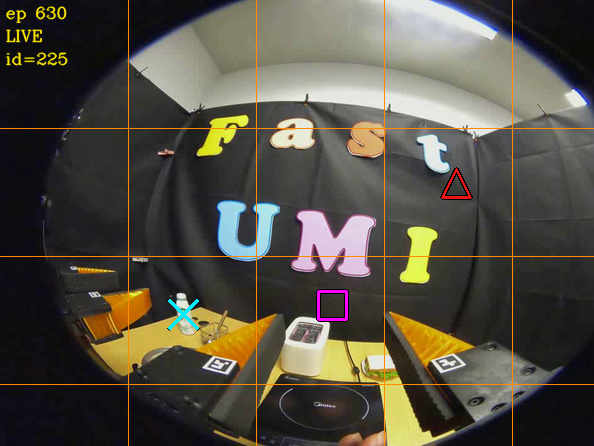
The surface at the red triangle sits 82 cm from the camera.
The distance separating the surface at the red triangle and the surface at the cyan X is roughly 146 cm.
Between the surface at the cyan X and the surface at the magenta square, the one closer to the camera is the surface at the cyan X.
